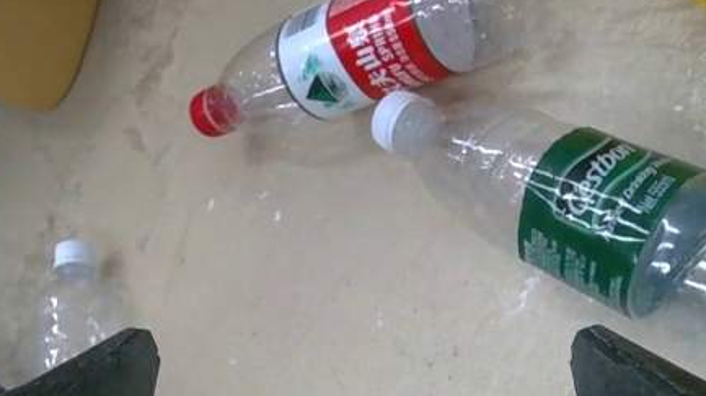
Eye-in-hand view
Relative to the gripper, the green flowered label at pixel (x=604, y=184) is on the right.
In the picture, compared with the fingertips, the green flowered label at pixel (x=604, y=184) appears higher.
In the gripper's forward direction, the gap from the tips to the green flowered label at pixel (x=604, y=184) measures 10.9 centimetres.
